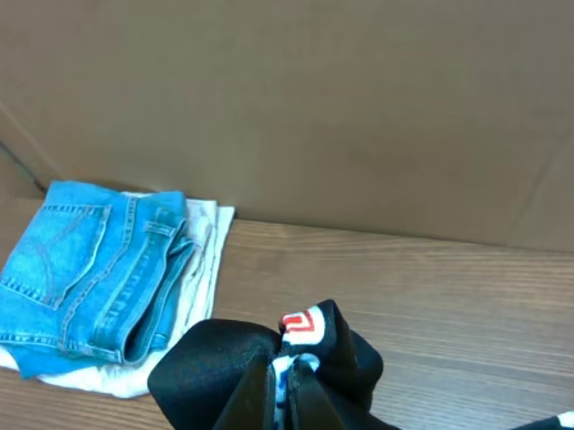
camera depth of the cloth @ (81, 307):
46.6 cm
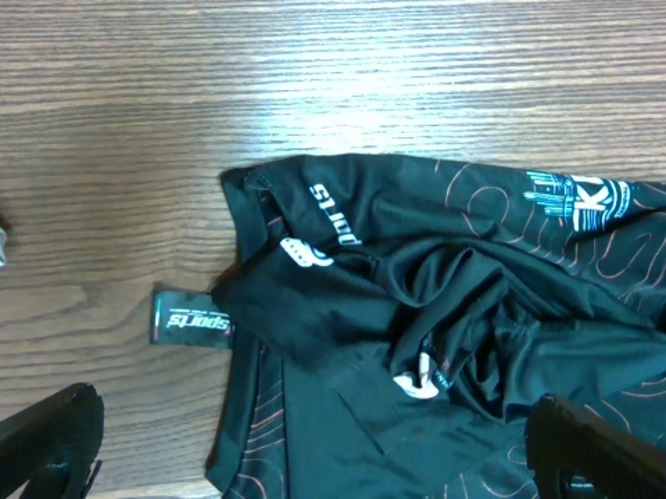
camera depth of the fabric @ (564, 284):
25.7 cm
